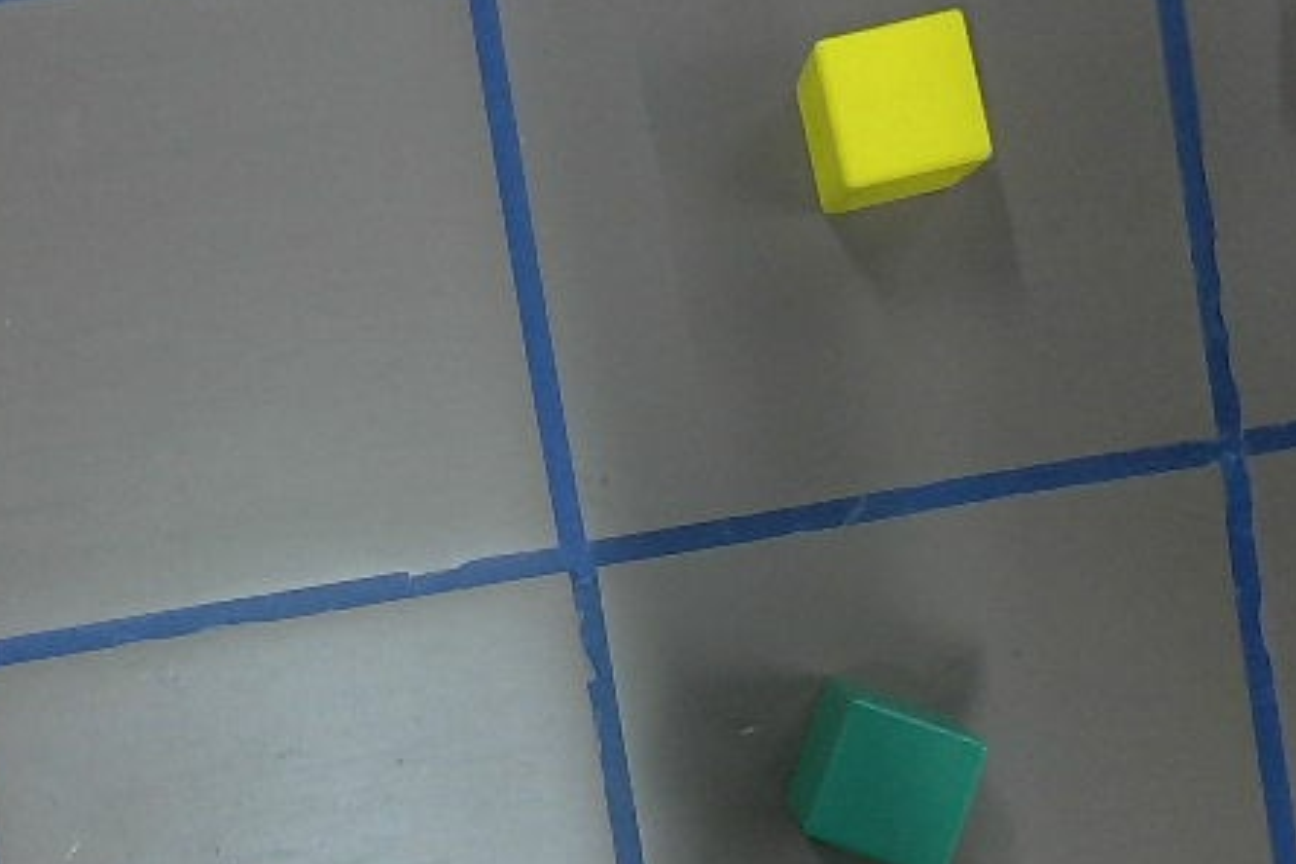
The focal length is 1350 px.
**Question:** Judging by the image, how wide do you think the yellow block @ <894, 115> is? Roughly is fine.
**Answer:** 6 cm

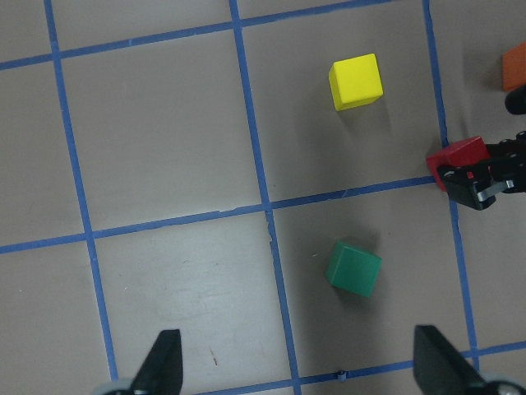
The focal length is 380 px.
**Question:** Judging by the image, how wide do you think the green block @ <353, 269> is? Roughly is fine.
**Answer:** 6 cm

